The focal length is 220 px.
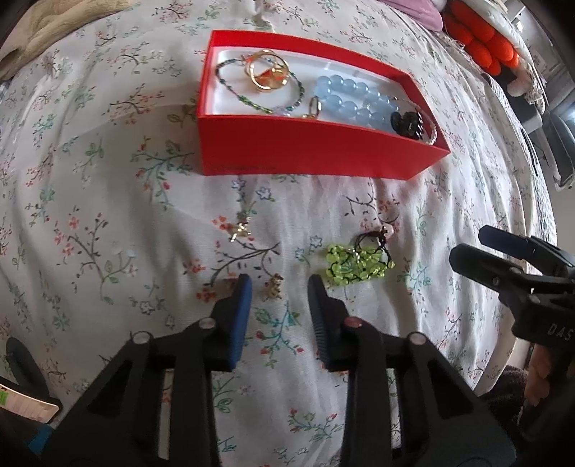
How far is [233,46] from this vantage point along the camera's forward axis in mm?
119

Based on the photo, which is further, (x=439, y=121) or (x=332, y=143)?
(x=439, y=121)

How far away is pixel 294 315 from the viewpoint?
0.428 feet

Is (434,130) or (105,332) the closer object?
(105,332)

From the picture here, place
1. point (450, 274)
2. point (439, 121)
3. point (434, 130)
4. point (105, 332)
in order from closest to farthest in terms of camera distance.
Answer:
1. point (105, 332)
2. point (434, 130)
3. point (450, 274)
4. point (439, 121)

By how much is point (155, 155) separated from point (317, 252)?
12.7 centimetres

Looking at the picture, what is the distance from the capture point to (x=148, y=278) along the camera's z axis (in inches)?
4.52

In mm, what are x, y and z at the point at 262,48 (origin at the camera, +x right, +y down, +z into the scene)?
(-12, -132, 125)

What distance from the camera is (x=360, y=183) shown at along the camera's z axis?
16.5 cm

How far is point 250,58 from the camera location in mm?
101

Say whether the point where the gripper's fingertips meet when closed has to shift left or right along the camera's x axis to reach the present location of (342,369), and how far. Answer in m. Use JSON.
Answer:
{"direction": "right", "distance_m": 0.023}

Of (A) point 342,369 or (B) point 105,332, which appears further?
(B) point 105,332

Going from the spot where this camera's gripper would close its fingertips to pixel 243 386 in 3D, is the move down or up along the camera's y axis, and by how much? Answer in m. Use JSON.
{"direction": "down", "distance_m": 0.061}

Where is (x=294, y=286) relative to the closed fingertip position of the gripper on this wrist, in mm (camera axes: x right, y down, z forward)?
(11, 3, 5)

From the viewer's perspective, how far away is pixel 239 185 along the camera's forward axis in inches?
5.55

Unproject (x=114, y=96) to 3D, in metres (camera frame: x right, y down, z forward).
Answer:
(-0.148, -0.117, 0.131)

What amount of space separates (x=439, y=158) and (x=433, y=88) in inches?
9.08

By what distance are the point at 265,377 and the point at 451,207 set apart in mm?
235

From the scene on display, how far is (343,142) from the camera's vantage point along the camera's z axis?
117 mm

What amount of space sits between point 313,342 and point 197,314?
75mm

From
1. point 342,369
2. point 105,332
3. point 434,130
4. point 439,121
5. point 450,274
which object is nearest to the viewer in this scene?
point 342,369

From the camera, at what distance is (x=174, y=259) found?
11.9 centimetres

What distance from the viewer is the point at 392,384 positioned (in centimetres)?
12.0

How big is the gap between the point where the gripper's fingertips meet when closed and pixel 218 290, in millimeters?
36

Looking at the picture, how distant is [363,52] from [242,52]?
0.672ft

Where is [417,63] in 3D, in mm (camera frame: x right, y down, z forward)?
(241, -283, 247)
